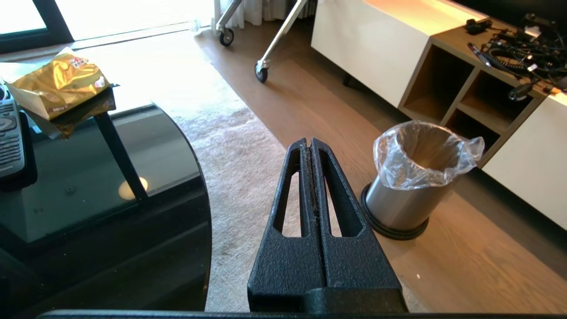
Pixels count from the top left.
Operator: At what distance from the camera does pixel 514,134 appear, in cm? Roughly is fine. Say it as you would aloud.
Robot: Eighty-four centimetres.
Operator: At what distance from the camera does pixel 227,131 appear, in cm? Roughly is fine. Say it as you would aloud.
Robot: One hundred sixteen centimetres.
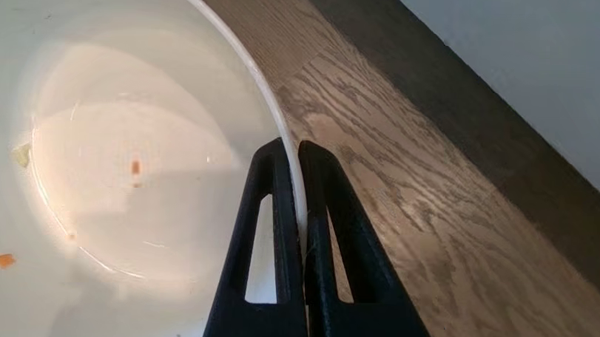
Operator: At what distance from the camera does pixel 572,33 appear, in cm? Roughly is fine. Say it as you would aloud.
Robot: Forty-one centimetres.
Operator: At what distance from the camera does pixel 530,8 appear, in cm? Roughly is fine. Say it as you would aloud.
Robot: Forty-two centimetres.
